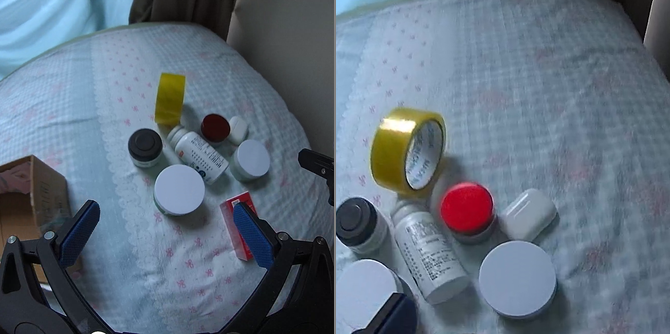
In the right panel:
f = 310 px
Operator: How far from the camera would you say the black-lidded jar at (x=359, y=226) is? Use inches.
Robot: About 10.7 inches
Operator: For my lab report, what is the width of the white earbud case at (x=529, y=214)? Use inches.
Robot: About 2.3 inches
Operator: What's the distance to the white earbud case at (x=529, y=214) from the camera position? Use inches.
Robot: About 12.3 inches
